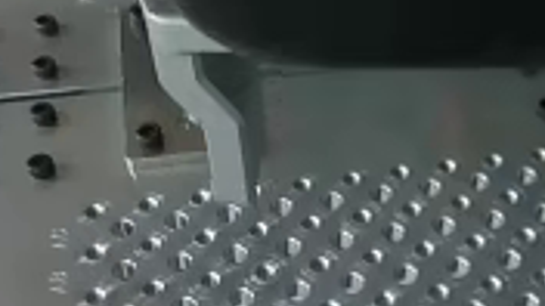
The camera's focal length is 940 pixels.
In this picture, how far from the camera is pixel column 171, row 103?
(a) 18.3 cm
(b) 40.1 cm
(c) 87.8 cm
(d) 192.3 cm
(b)
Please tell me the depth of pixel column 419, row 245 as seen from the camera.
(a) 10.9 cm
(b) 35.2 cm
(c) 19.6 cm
(b)
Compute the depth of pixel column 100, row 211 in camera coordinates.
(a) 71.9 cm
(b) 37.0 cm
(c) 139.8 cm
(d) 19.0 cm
(b)
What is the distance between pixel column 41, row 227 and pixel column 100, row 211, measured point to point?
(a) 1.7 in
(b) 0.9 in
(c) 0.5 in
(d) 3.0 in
(b)
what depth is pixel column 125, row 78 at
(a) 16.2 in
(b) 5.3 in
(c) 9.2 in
(a)
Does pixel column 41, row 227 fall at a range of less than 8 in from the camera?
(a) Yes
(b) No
(b)
